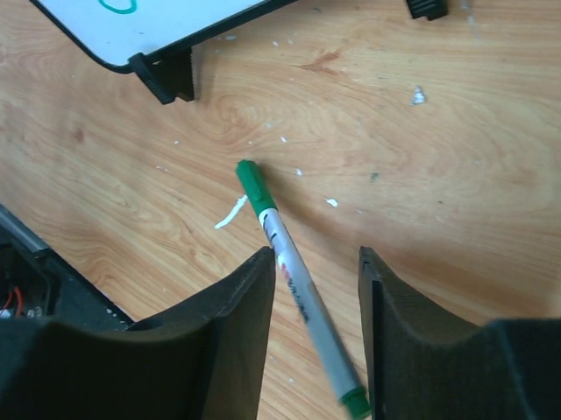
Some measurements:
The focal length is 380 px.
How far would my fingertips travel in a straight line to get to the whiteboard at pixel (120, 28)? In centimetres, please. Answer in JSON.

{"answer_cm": 17.6}

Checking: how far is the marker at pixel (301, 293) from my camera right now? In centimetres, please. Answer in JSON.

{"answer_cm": 16.0}

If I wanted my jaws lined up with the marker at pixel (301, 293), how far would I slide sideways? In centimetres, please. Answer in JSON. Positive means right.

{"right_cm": -0.7}

